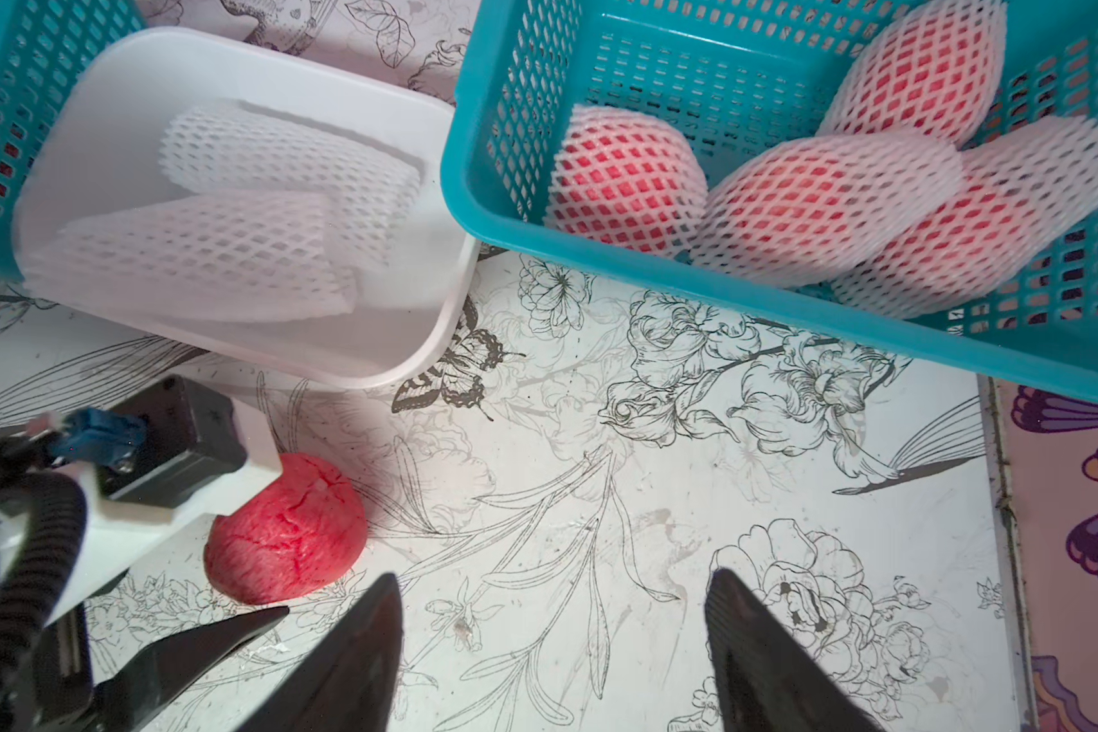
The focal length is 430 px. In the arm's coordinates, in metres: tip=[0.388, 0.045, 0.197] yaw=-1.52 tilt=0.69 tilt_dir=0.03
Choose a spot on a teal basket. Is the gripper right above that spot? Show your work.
Teal basket: pixel (722, 51)
Spot straight below the gripper: (552, 507)
Offset right in the picture: about 0.127 m
Offset up in the picture: about 0.311 m
Picture right, in the arm's axes = (cos(yaw), sin(yaw)) = (cos(-1.52), sin(-1.52)) = (0.051, -0.999)
Picture up, in the arm's axes = (-sin(yaw), cos(yaw)) = (0.999, 0.051)
Move = offset right * picture right + offset up * picture up = 0.127 * (0.051, -0.999) + 0.311 * (0.999, 0.051) = (0.317, -0.111) m
Target = tip + move = (0.388, 0.045) + (0.317, -0.111) = (0.705, -0.066) m
Distance to move = sqrt(0.317^2 + (-0.111)^2) = 0.336 m
Lined up (within 0.02 m)? 0.336 >= 0.02, so no
